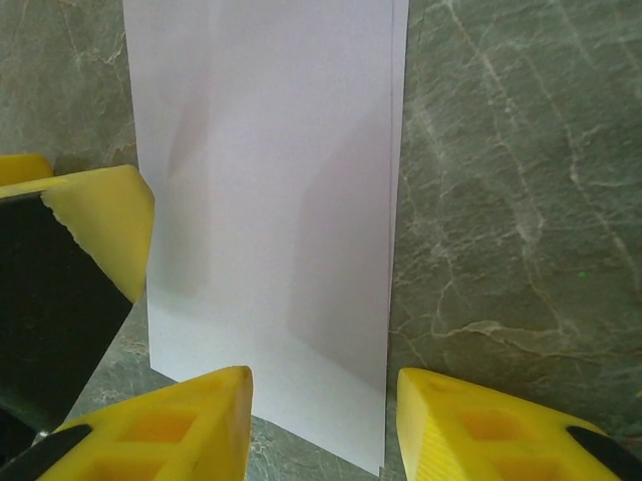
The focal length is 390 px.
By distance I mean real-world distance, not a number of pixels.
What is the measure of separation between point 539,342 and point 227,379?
2.48 inches

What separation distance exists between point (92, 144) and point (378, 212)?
0.434 ft

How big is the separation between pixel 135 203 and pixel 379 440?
94 millimetres

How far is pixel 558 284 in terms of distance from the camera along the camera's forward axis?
71mm

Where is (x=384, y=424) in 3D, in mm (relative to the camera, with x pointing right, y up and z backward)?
(15, -47, -98)

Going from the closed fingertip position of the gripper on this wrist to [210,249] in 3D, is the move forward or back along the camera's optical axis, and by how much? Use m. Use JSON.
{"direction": "forward", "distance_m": 0.033}

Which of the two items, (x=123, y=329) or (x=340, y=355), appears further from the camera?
(x=123, y=329)

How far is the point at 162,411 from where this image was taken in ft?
0.235

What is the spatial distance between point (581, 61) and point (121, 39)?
14.2 centimetres

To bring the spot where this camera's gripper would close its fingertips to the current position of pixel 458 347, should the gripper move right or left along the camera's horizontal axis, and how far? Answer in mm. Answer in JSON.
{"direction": "right", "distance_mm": 28}

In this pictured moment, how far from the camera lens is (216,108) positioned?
0.378 ft

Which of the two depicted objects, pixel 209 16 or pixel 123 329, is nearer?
pixel 209 16

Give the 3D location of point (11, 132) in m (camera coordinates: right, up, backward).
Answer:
(-0.166, 0.056, -0.206)

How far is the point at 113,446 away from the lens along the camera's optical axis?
0.060 meters

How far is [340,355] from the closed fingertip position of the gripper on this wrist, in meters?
0.011

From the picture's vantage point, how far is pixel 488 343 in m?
0.080

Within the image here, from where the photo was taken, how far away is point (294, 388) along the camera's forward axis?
0.114 metres

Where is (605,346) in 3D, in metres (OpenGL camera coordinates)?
(0.050, -0.019, -0.069)

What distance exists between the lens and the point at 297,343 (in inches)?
4.35

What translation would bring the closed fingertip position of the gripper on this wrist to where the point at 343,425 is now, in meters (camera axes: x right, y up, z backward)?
(0.005, -0.016, -0.012)

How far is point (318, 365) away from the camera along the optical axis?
10.7 centimetres

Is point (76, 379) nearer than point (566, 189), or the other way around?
point (566, 189)

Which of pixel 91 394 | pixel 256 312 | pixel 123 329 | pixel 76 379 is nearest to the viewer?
pixel 76 379

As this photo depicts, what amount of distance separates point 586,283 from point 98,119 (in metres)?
0.169

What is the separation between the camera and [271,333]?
4.56 inches

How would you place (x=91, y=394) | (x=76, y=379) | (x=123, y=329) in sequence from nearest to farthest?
(x=76, y=379), (x=123, y=329), (x=91, y=394)

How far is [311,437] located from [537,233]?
0.084 metres
